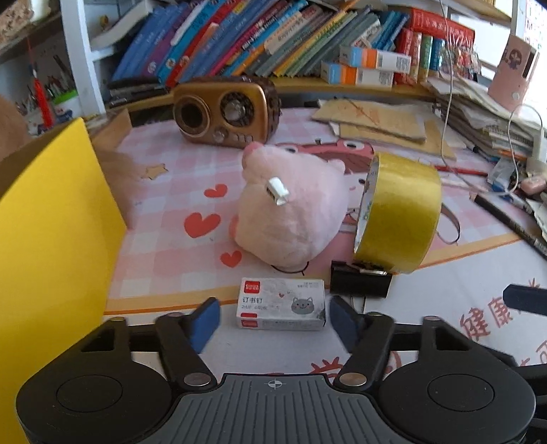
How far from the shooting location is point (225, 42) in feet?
1.398

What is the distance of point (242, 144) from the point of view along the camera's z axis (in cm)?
31.9

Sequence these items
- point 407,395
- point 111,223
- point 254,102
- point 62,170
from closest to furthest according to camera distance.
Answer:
1. point 407,395
2. point 62,170
3. point 111,223
4. point 254,102

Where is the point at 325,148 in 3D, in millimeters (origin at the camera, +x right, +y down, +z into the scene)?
(67, -96, 330)

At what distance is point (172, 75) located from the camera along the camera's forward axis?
0.449 meters

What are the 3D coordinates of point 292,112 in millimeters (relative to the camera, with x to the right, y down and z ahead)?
(32, -190, 430)

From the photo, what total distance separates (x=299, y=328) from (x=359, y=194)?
15.7 cm

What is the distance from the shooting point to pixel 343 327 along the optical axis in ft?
0.353

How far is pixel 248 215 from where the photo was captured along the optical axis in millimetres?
169

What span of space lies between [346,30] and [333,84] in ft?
0.445

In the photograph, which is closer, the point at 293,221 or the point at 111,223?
the point at 293,221

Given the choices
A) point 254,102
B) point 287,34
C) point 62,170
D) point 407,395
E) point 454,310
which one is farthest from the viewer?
point 287,34

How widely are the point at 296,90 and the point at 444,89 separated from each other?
0.281 meters

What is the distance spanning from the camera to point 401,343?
0.080 meters

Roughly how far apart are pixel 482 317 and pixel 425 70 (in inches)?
25.20

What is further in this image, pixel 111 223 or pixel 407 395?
pixel 111 223

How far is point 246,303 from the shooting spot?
0.156m

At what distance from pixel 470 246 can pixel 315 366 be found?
189 millimetres

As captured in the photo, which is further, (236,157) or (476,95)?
(476,95)

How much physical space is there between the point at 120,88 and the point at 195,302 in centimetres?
47.8

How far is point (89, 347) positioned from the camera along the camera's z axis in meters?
0.066

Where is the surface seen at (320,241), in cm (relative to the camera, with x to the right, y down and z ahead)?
(3.0, 1.2, 16.5)

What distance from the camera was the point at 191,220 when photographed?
23.3 cm
